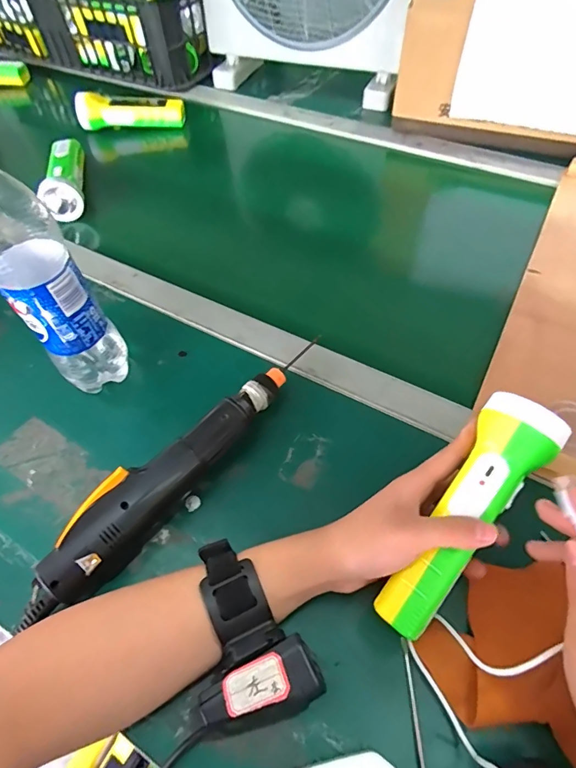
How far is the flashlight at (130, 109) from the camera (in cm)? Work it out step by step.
Edges: (75, 111), (185, 111)
Actual size parallel to the image plane ≈ 18.3 cm
Size in the image = 185 − 75 = 110 px
Focal length ≈ 430 px
Depth = focal length × actual size / size in the image = 430 × 18.3 / 110 = 71.5 cm
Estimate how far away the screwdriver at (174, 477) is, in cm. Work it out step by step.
Edges: (17, 631), (316, 341)
Actual size parallel to the image plane ≈ 34.9 cm
Size in the image = √((316 − 17)² + (631 − 341)²) = 417 px
Depth = focal length × actual size / size in the image = 430 × 34.9 / 417 = 36.0 cm
